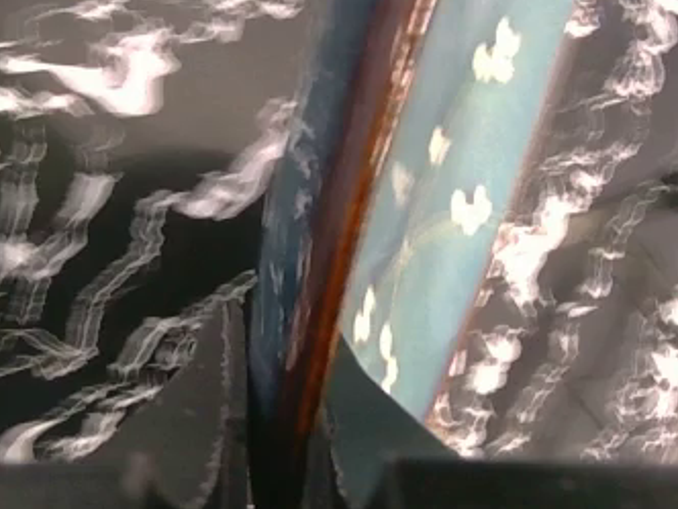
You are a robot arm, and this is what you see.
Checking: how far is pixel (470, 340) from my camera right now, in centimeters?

Close to 33 centimeters.

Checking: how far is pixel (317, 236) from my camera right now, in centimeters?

Close to 9 centimeters.

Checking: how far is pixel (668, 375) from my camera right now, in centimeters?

Close to 40 centimeters.

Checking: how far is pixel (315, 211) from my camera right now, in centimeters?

Close to 9 centimeters.

